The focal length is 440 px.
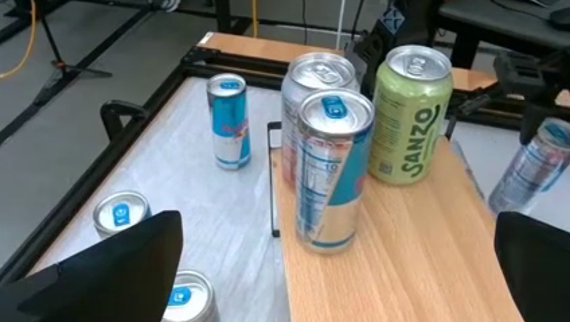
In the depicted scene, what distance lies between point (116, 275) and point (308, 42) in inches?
102.36

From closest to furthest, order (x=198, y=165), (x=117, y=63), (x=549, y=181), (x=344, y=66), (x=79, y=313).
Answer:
(x=79, y=313), (x=344, y=66), (x=549, y=181), (x=198, y=165), (x=117, y=63)

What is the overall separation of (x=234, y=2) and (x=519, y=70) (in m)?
2.661

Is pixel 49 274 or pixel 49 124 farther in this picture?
pixel 49 124

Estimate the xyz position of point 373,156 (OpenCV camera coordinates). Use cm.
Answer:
(8.5, -0.4, 41.8)

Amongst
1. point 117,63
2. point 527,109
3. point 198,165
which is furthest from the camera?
point 117,63

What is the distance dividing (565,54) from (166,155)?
53.3cm

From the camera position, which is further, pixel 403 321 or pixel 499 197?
pixel 499 197

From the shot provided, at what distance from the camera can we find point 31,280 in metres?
0.071

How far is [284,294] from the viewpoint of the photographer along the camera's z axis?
0.508m

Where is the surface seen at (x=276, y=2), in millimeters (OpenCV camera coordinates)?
(-59, -1077, 2930)

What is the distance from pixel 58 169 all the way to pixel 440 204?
71.29 inches

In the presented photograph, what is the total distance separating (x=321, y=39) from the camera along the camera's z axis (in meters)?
2.587

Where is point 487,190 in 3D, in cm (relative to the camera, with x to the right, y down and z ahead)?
(29.2, 4.3, 62.0)

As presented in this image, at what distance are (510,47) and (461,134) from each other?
314 millimetres

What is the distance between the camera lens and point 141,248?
0.086m

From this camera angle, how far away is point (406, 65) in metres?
0.361

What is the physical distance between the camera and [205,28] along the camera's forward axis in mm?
2745

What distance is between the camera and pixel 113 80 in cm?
232.5

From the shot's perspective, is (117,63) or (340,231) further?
(117,63)

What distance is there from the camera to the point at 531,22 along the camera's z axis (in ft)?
2.855

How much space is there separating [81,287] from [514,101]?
2.682ft

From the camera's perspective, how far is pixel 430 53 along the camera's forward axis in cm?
37.1
